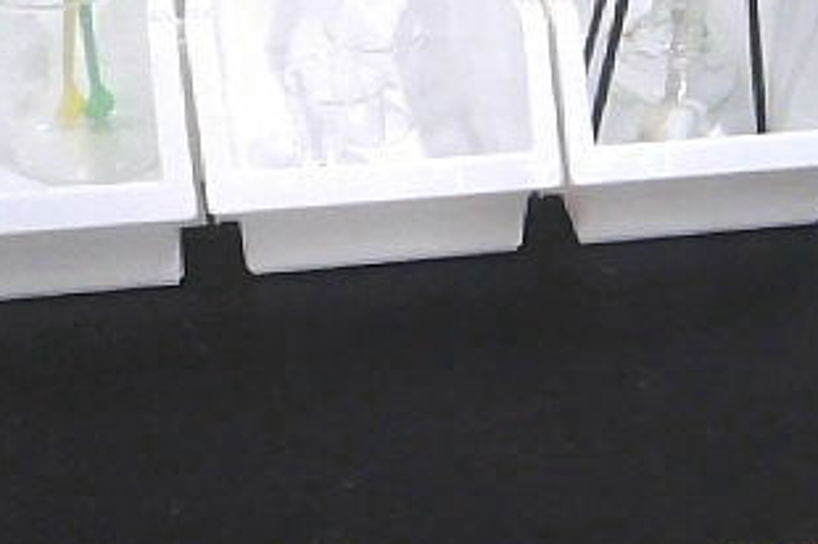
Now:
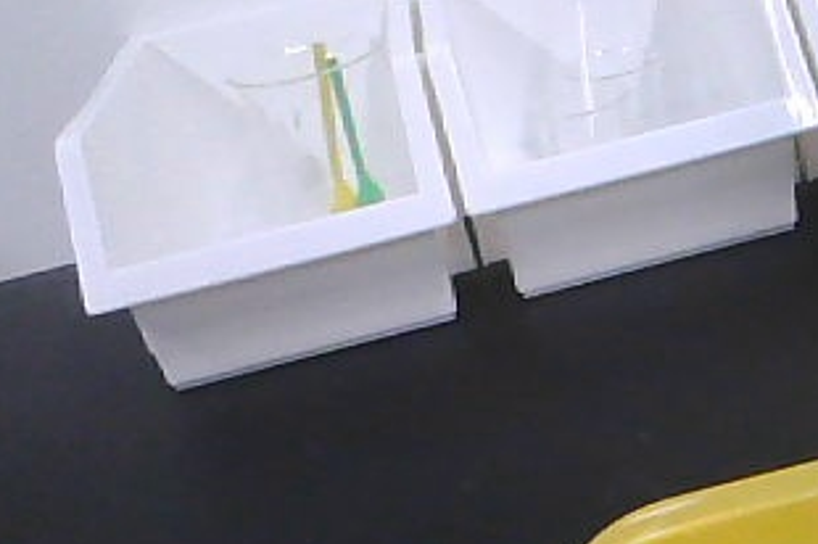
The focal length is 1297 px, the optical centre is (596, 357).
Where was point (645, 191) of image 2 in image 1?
[386, 207]
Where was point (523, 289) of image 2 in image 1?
[254, 267]
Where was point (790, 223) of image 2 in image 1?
[516, 246]
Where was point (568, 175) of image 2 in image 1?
[315, 192]
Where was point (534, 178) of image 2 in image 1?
[281, 189]
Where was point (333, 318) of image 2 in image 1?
[55, 271]
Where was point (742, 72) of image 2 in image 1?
[497, 95]
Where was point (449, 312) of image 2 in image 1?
[176, 278]
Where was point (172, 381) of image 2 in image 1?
out of view
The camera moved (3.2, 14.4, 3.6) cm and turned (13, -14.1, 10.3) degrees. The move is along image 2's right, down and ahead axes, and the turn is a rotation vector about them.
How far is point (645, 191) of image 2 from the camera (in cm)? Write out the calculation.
Match in image 1: (386, 207)
Lens distortion: small
Without the rotation = (386, 207) rotated by (-13, 14.1, -10.3) degrees = (710, 513)
Disparity in y = 513 - 191 = 322 px
Pixels from centre = 513 - 357 = 156 px
Depth = (focal length × move down - pixels from centre × move ahead) / disparity = (1297 × 14.4 - 156 × 3.6) / 322 = (18676.8 - 561.6) / 322 = 18115.2 / 322 = 56.3 cm
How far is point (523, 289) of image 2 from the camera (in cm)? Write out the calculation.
Match in image 1: (254, 267)
Lens distortion: small
Without the rotation = (254, 267) rotated by (-13, 14.1, -10.3) degrees = (594, 594)
Disparity in y = 594 - 289 = 305 px
Pixels from centre = 594 - 357 = 237 px
Depth = (focal length × move down - pixels from centre × move ahead) / disparity = (1297 × 14.4 - 237 × 3.6) / 305 = (18676.8 - 853.2) / 305 = 17823.6 / 305 = 58.4 cm
